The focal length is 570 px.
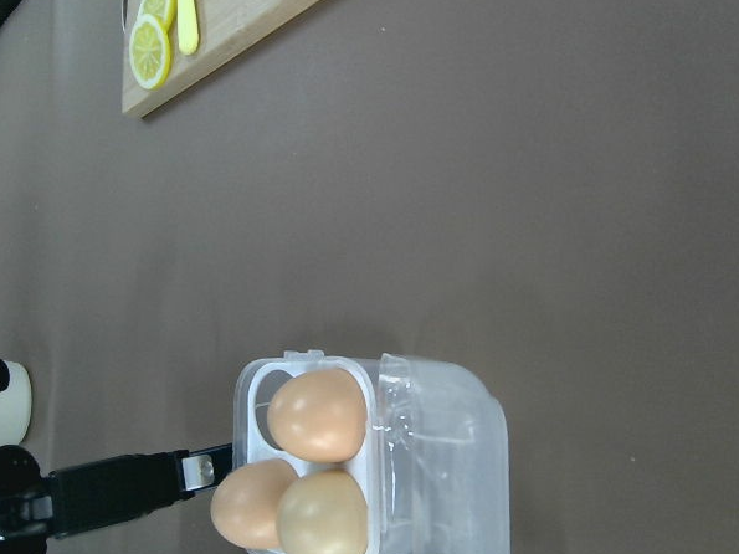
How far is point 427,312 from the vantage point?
0.28m

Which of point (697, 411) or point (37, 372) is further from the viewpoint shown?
point (37, 372)

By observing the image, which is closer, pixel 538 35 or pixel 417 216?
pixel 538 35

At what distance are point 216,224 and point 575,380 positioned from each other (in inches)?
11.32

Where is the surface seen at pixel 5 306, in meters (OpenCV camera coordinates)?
(-0.488, 0.039, 0.767)

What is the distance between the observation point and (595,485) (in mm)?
218

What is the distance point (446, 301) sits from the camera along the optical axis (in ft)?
0.91

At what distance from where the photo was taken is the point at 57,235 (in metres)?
0.65

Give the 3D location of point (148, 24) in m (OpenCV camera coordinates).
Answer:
(-0.178, -0.204, 0.463)

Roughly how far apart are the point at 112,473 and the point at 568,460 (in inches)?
8.11

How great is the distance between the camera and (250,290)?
38.8 centimetres

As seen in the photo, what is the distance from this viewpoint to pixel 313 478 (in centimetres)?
26.1

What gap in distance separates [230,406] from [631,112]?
29.9 cm

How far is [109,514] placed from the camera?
0.862ft

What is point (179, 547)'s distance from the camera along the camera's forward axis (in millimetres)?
417

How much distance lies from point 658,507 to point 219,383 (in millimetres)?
288

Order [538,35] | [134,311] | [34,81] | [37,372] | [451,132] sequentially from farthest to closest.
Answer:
[34,81], [37,372], [134,311], [451,132], [538,35]

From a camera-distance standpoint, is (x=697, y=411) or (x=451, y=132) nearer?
(x=697, y=411)

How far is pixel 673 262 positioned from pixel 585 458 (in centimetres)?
8.1

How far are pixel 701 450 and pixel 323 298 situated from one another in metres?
0.20

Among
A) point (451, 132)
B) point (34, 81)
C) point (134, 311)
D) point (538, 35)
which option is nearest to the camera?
point (538, 35)

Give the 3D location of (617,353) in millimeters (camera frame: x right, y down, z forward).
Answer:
(95, 29, 220)

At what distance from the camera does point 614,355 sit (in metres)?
0.22
